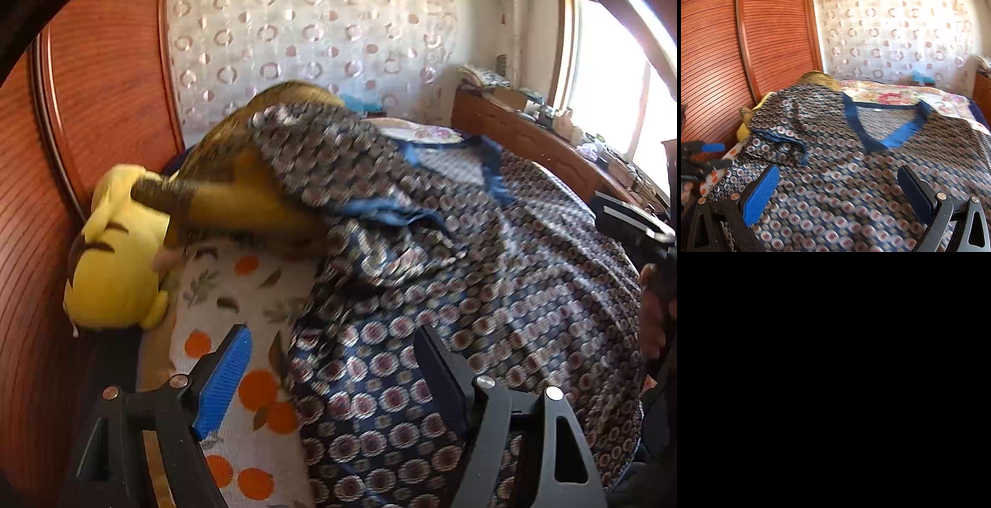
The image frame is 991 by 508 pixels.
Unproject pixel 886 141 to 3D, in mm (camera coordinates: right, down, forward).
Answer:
(107, 32, 282)

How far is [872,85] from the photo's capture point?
1353 millimetres

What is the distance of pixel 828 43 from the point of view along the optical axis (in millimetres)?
2019

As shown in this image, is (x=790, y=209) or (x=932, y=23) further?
(x=932, y=23)

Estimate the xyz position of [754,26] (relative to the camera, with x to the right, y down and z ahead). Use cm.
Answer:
(-53.3, -63.9, 62.7)

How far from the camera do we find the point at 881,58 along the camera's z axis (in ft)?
5.897

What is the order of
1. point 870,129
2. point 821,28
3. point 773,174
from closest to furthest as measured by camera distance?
1. point 773,174
2. point 870,129
3. point 821,28

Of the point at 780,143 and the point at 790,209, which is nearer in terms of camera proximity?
the point at 790,209

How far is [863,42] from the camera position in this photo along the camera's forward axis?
1.772 metres

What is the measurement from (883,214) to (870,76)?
2.121 meters

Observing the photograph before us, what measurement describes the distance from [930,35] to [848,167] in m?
2.019

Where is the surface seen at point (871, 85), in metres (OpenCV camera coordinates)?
(0.356, -0.413, 1.356)

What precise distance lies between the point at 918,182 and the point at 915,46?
80.35 inches

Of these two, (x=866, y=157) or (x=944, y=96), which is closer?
(x=866, y=157)

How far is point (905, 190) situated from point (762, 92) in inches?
38.17

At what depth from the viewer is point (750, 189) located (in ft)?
0.231

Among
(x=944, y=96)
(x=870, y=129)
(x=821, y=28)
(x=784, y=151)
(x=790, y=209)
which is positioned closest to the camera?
(x=790, y=209)

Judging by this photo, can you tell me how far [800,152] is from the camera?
10.80 inches

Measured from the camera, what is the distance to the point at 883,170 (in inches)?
8.28

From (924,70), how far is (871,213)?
6.695 feet

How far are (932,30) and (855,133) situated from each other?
1.964 meters

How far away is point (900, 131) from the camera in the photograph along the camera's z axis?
302 millimetres

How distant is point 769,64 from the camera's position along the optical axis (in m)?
0.840
